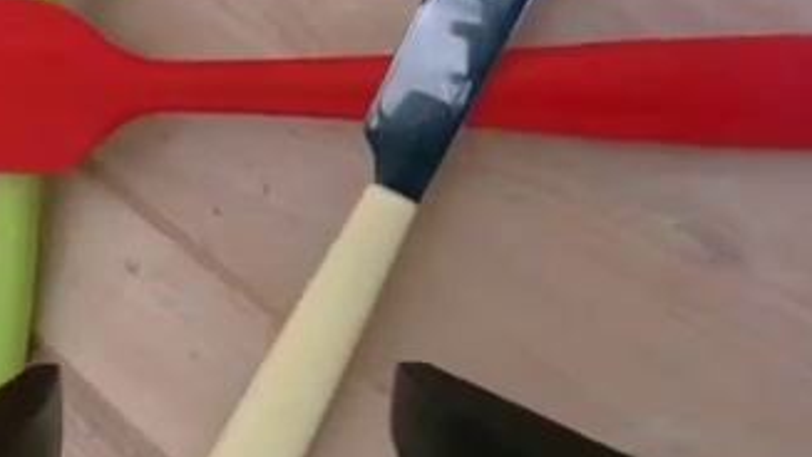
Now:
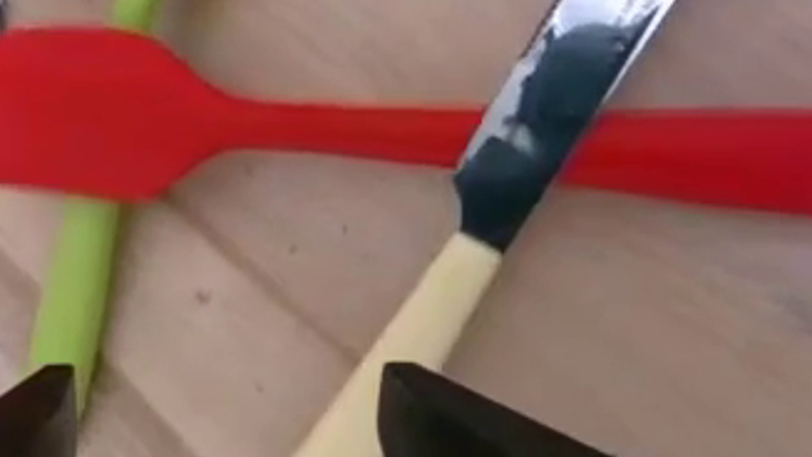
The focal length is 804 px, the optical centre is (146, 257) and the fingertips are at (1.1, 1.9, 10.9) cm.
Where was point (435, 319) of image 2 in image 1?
[357, 274]
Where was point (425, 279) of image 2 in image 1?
[344, 233]
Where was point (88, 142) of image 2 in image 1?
[1, 115]
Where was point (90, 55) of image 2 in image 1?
out of view
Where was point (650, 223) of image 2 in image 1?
[560, 161]
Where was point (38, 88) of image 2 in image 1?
out of view
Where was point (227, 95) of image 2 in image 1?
[138, 58]
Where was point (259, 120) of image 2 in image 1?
[173, 81]
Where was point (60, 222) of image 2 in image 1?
out of view
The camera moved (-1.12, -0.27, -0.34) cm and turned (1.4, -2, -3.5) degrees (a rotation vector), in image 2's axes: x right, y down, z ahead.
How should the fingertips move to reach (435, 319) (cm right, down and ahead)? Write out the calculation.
Same point in image 1: (357, 274)
Lens distortion: small
Without the rotation = (357, 274) rotated by (-1.4, 2, 3.5) degrees = (385, 308)
Parallax in x = 385 - 435 = -50 px
Pixels from centre = 385 - 146 = 239 px
Depth = (focal length * move right - pixels from centre * move ahead) / parallax = (804 * (-1.12) - 239 * (-0.34)) / (-50) = (-900.48 - (-81.26)) / (-50) = -819.22 / (-50) = 16.4 cm
Right of the camera = (x - centre x) * depth / focal length = (435 - 146) * 16.4 / 804 = 5.9 cm
Down from the camera = (y - centre y) * depth / focal length = (319 - 257) * 16.4 / 804 = 1.3 cm
From the fingertips = (right, down, depth) - fingertips = (5.9, 1.3, 16.4) - (1.1, 1.9, 10.9) = (4.8, -0.6, 5.5) cm
If I closed now, would that point be between the fingertips? no
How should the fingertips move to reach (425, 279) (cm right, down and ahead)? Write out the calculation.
Same point in image 1: (344, 233)
Lens distortion: small
Without the rotation = (344, 233) rotated by (-1.4, 2, 3.5) degrees = (374, 266)
Parallax in x = 374 - 425 = -51 px
Pixels from centre = 374 - 146 = 228 px
Depth = (focal length * move right - pixels from centre * move ahead) / parallax = (804 * (-1.12) - 228 * (-0.34)) / (-51) = (-900.48 - (-77.52)) / (-51) = -822.96 / (-51) = 16.1 cm
Right of the camera = (x - centre x) * depth / focal length = (425 - 146) * 16.1 / 804 = 5.6 cm
Down from the camera = (y - centre y) * depth / focal length = (279 - 257) * 16.1 / 804 = 0.4 cm
From the fingertips = (right, down, depth) - fingertips = (5.6, 0.4, 16.1) - (1.1, 1.9, 10.9) = (4.5, -1.5, 5.2) cm
If I closed now, would that point be between the fingertips? no
